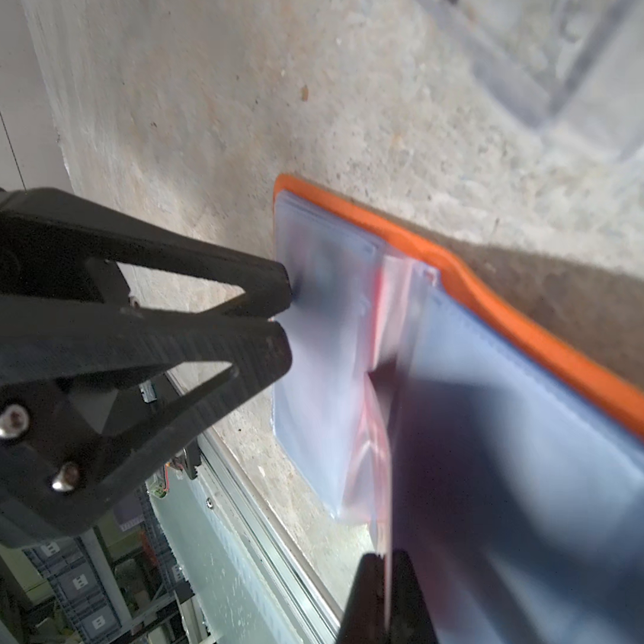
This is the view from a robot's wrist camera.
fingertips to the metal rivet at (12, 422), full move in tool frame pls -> Left: 8.1cm, up: 3.4cm and forward: 1.2cm.
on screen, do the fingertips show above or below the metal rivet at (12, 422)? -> Below.
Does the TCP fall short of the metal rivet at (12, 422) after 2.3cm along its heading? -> No.
